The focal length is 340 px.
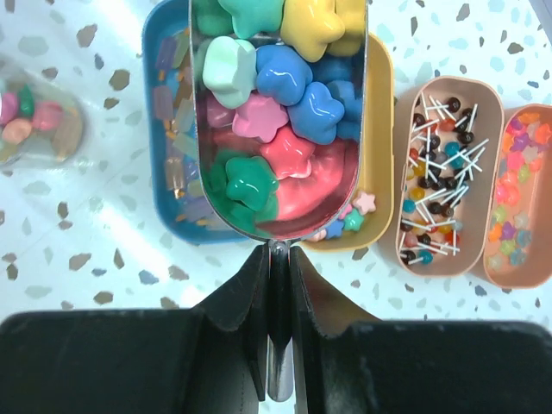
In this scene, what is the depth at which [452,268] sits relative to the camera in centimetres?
34.2

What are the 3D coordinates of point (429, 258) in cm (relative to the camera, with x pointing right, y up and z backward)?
(15.5, -4.8, -35.5)

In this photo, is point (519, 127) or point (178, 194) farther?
point (519, 127)

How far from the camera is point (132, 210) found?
300 mm

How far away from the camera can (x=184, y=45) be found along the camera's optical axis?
27.9 cm

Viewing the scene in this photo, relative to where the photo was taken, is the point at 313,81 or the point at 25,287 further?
the point at 25,287

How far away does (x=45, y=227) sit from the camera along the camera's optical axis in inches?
11.25

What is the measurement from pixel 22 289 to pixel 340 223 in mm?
286

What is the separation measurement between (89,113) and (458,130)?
0.349 m

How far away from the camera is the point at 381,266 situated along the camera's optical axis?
1.195 feet

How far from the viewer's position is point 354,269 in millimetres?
358

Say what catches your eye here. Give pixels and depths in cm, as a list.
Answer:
- blue tin (165, 86): 28.4 cm
- yellow tin (379, 172): 32.4 cm
- metal scoop (297, 207): 13.2 cm
- beige tins (448, 259): 35.2 cm

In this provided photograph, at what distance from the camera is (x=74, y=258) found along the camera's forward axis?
0.294 metres

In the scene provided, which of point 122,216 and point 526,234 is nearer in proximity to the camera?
point 122,216

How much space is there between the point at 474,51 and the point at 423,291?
0.265 m

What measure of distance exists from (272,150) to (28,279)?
27.8cm

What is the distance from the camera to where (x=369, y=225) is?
0.331m

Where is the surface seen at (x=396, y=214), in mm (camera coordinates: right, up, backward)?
(104, -2, -311)
